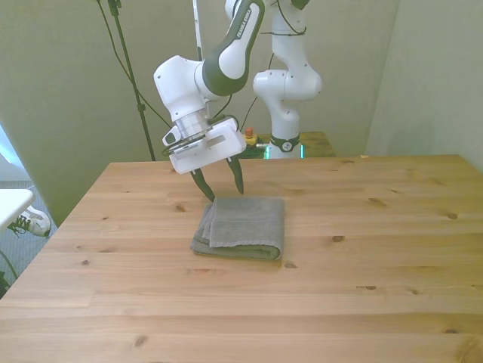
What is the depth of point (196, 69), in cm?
69.2
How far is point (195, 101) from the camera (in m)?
0.674
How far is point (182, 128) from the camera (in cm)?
67.9
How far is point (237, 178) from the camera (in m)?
0.719
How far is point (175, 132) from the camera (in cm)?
69.6
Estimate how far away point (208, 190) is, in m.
0.769
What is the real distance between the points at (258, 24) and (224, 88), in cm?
17.8
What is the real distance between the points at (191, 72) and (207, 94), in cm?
6.4
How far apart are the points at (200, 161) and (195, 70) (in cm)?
21.1
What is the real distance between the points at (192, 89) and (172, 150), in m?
0.159
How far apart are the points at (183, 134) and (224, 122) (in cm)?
9.9
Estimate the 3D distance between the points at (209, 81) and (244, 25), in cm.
15.0
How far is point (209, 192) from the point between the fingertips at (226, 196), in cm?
4.7
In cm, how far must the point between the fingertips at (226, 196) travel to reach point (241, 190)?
4.9
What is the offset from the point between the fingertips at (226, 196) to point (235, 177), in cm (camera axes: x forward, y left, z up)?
-4.3, -2.2, 4.8
